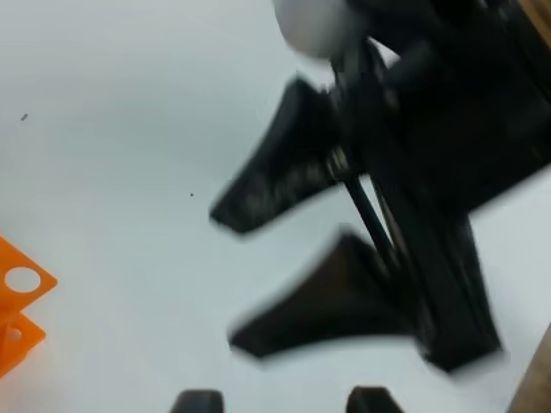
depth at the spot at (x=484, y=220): 61.5 centimeters
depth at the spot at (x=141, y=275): 46.7 centimeters
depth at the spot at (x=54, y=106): 54.6 centimeters
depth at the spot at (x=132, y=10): 66.0 centimeters
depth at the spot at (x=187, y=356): 43.8 centimeters
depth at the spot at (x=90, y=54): 60.0 centimeters
